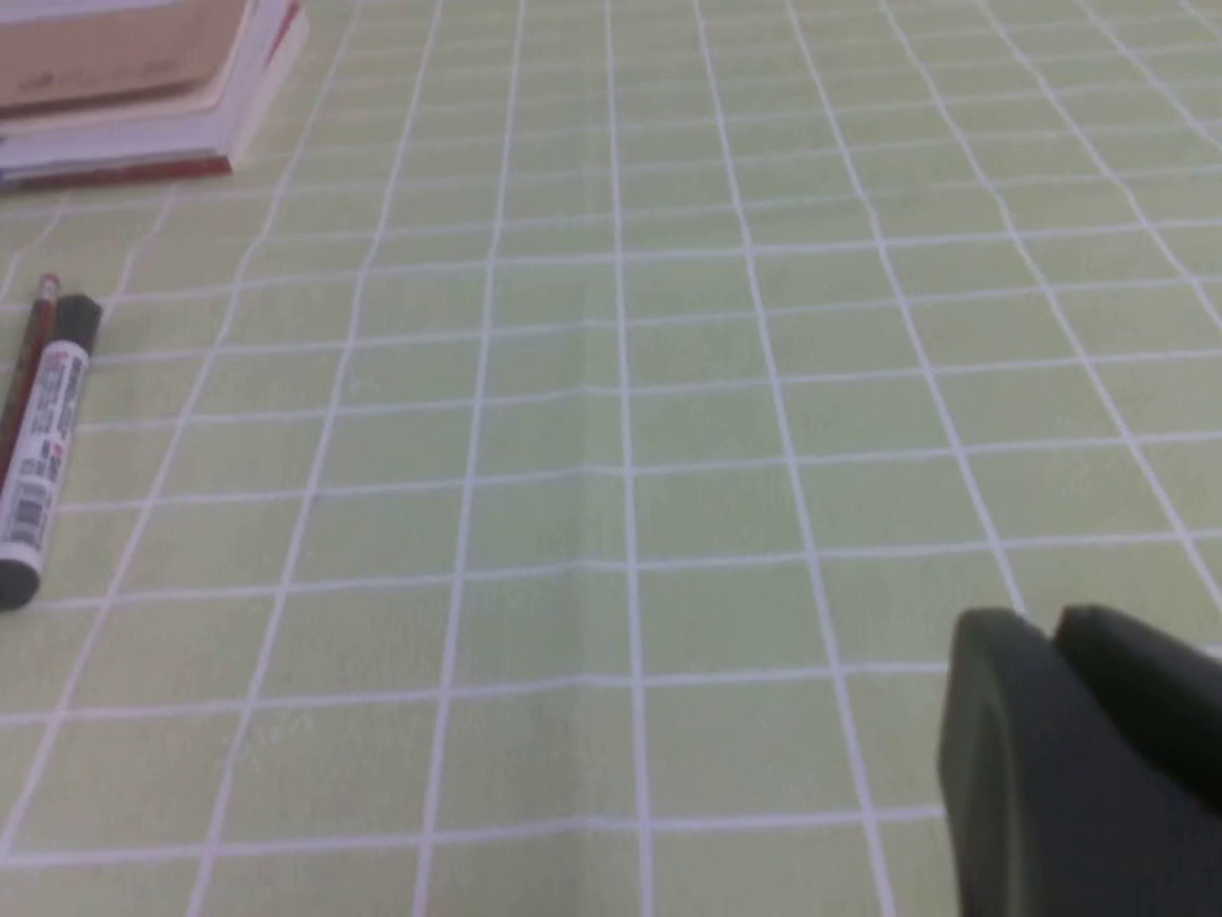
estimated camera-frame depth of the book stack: 21.1 in.
